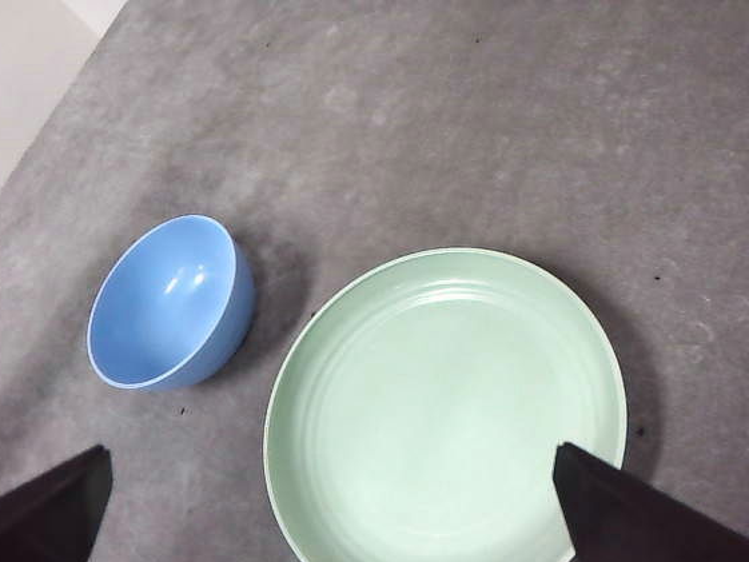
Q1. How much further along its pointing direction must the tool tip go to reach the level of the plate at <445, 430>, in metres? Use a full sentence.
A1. For the fingertips to be even with the plate at <445, 430>, the arm must advance 0.182m.

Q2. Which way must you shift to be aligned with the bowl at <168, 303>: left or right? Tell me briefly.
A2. The bowl at <168, 303> is positioned to the gripper's left.

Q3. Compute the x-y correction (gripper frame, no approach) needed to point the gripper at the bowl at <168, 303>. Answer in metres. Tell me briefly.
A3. You'd move 0.133m to the left and 0.093m down.

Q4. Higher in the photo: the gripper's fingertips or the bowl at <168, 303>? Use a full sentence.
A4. In the photo, the bowl at <168, 303> appears higher than the gripper's fingertips.

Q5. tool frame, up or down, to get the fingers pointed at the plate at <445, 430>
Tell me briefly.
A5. The gripper should go down.

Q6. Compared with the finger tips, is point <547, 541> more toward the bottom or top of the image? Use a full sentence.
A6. Point <547, 541> is nearer the bottom of the image than the finger tips.

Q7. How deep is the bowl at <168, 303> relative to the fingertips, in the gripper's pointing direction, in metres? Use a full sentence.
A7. The approach depth from the fingertips to the bowl at <168, 303> is about 0.356m.

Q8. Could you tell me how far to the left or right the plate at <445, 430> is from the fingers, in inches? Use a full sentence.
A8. Taken left-right from the claw, the plate at <445, 430> is located 2.4in to the right.

